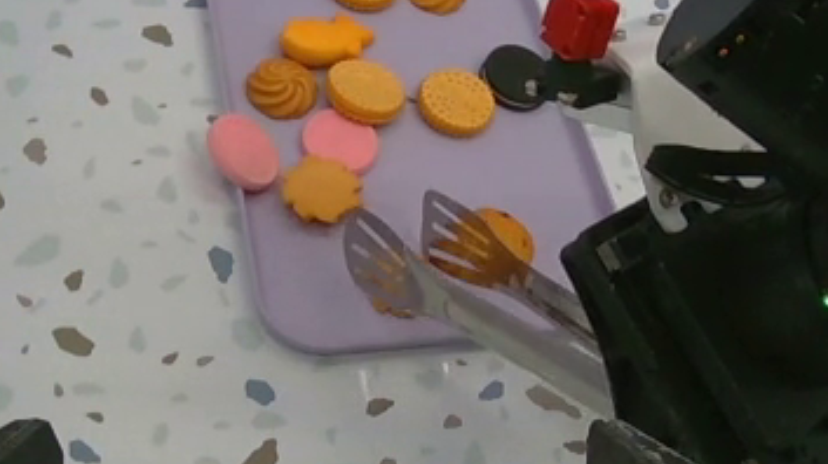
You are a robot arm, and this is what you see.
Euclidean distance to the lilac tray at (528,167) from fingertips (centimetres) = 42.8
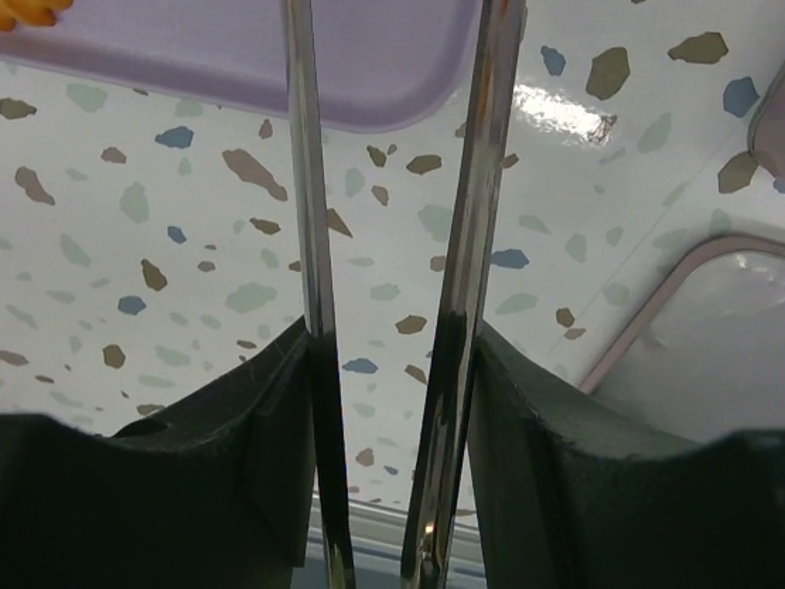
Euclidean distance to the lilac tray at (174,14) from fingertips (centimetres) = 13.0
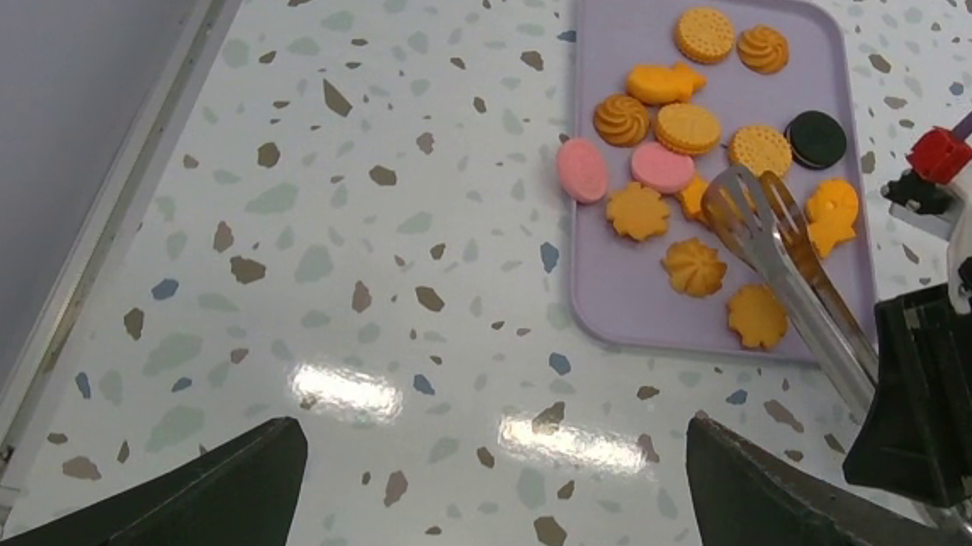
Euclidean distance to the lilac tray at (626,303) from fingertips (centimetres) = 30.3
